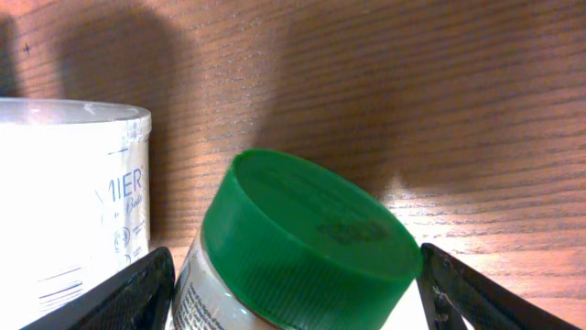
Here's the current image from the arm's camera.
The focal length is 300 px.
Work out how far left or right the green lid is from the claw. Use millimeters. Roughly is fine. To line the gripper up with the green lid, it needs to move 6 mm to the right.
